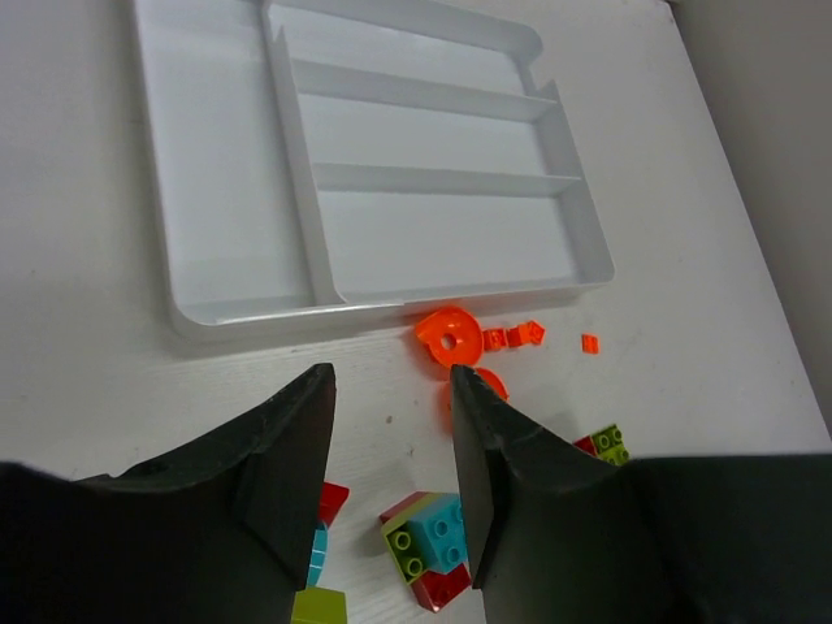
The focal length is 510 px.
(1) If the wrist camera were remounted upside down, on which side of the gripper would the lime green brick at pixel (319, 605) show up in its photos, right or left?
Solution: right
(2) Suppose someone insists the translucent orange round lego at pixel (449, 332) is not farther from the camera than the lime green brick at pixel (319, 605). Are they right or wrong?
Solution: wrong
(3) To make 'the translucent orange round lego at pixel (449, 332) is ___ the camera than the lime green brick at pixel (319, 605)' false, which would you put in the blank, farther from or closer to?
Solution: closer to
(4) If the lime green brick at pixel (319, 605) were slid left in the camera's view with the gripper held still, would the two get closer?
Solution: no
